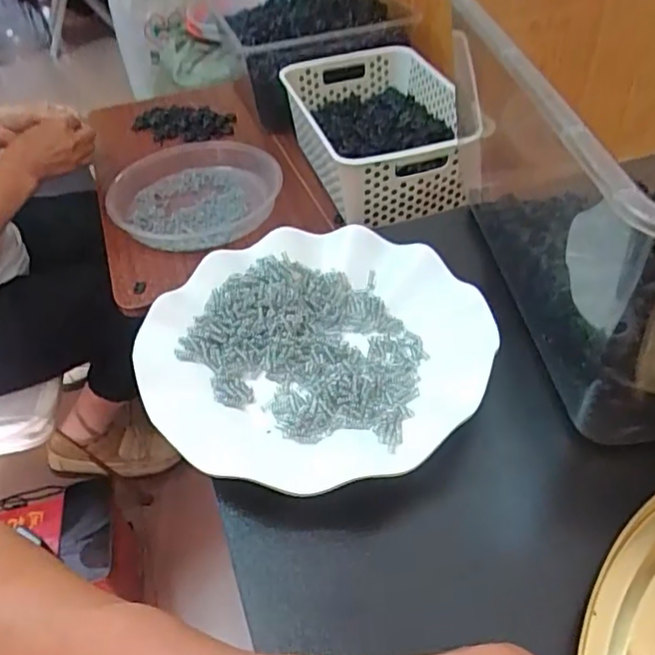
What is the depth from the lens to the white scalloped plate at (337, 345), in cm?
33.4
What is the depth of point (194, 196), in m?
0.823
